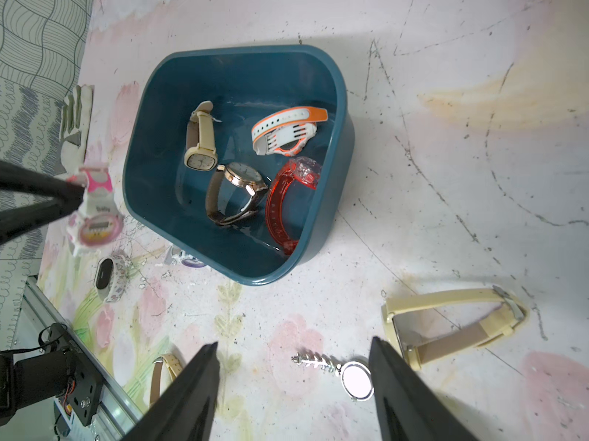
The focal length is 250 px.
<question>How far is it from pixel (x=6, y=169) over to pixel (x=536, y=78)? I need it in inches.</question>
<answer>13.4 in</answer>
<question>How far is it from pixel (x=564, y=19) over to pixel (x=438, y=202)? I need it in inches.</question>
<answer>4.9 in</answer>
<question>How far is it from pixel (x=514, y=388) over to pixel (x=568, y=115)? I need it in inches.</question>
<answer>6.2 in</answer>
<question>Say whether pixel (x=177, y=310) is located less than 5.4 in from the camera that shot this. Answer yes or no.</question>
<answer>no</answer>
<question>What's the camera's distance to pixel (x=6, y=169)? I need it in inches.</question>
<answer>6.1 in</answer>
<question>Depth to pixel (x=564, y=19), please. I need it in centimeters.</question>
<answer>15.3 cm</answer>
